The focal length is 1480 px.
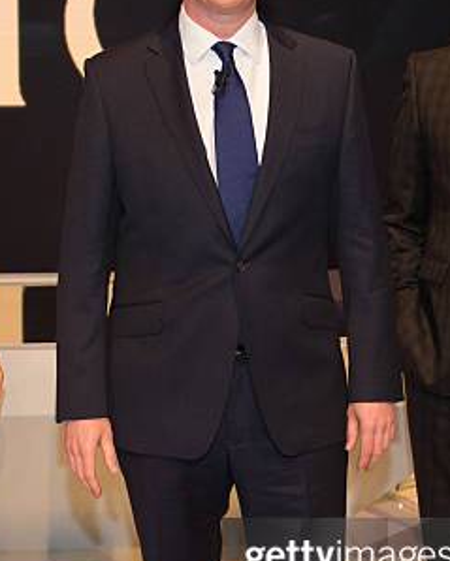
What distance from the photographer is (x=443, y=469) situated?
10.5 ft

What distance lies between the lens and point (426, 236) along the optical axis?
3.24 m

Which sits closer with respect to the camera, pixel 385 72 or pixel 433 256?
pixel 433 256

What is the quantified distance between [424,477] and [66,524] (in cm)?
122

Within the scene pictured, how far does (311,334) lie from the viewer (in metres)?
2.48

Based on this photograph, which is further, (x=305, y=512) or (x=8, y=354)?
(x=8, y=354)

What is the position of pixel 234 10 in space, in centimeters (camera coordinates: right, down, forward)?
(2, -44, 244)

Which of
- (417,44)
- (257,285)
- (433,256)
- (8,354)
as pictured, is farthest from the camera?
(417,44)

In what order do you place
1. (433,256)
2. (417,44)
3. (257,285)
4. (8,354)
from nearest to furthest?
(257,285), (433,256), (8,354), (417,44)

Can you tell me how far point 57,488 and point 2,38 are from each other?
2952 millimetres

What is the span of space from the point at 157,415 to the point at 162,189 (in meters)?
0.37

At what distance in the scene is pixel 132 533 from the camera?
409 centimetres

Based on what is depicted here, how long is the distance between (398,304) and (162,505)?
940 mm

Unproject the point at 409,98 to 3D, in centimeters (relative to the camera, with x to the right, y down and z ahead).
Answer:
(40, -39, 321)

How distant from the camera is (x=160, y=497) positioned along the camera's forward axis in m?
2.49

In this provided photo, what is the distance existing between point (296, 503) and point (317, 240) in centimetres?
45

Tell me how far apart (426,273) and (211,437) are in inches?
36.0

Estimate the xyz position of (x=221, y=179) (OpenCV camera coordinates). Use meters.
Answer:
(-0.01, -0.17, 2.44)

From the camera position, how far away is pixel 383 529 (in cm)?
391

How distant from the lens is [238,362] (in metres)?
2.45

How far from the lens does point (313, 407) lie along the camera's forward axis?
247 cm

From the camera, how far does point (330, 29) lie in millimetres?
6459

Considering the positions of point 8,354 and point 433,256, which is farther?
point 8,354
